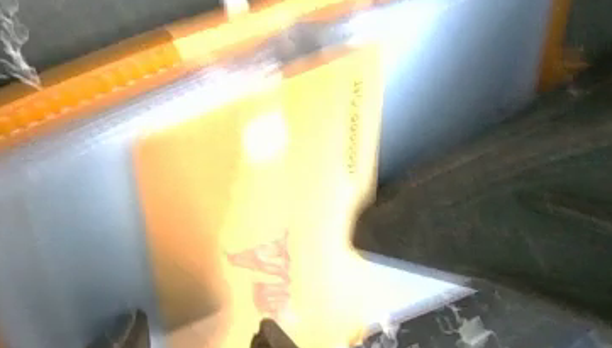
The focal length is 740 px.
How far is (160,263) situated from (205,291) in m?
0.015

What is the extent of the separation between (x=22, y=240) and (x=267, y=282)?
5.8 cm

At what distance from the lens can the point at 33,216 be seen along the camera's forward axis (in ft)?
0.393

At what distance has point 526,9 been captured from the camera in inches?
6.70

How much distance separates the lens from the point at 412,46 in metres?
0.156

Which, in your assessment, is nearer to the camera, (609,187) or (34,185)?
(34,185)

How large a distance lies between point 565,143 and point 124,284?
3.47 inches

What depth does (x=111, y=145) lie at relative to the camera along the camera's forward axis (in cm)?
12.3

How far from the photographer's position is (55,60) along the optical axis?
0.118m

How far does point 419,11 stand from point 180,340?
84 millimetres

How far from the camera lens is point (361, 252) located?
171 mm

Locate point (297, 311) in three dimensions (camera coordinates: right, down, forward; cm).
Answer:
(-0.2, 3.2, 17.2)

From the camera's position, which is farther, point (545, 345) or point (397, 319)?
point (545, 345)

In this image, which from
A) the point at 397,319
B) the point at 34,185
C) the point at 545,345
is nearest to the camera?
the point at 34,185

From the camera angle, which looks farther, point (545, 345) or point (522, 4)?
point (545, 345)

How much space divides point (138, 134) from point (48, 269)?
0.096ft

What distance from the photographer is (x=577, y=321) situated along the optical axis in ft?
0.533

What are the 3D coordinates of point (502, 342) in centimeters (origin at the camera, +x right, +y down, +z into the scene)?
(7.4, 6.5, 28.9)

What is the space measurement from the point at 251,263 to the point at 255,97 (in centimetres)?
3.8

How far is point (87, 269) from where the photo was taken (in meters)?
0.131

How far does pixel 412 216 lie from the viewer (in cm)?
16.2

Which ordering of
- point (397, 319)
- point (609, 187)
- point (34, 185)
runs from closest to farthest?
point (34, 185)
point (609, 187)
point (397, 319)

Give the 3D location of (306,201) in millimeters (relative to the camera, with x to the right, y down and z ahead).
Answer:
(-1, 6, 156)
